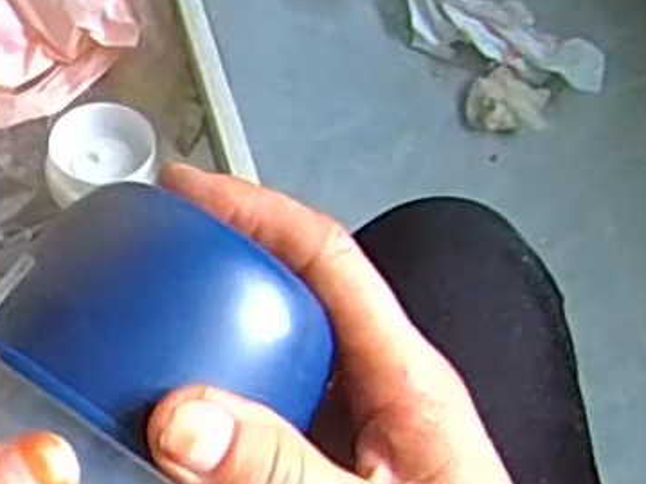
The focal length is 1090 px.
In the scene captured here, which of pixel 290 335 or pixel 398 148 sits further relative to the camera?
pixel 398 148

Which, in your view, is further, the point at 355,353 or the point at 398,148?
the point at 398,148

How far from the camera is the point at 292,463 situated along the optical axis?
0.233 meters

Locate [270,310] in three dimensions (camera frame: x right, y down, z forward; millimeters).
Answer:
(-13, 17, 268)

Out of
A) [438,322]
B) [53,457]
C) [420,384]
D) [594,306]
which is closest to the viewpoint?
[53,457]

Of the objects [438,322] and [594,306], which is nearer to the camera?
[438,322]

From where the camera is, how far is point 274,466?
23.1cm

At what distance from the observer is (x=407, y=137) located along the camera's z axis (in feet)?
3.505

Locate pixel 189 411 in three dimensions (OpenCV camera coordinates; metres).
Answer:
(-0.028, 0.035, 0.228)

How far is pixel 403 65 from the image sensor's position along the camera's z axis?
1.084m

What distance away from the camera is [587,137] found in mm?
1063

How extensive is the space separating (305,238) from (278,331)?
0.96 inches

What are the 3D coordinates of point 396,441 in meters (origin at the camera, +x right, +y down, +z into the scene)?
(0.018, 0.048, 0.262)

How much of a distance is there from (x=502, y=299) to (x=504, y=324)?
0.56 inches

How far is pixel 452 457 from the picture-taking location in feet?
0.854

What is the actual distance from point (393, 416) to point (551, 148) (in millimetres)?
833

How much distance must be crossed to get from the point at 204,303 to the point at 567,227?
0.819 m

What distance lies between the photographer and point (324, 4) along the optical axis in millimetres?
1080

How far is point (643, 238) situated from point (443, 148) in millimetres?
205

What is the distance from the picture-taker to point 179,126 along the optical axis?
0.912 metres

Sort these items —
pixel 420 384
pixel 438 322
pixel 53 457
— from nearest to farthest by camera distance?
1. pixel 53 457
2. pixel 420 384
3. pixel 438 322

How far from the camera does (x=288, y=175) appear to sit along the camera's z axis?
1.042 meters

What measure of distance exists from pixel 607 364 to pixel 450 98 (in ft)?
0.976
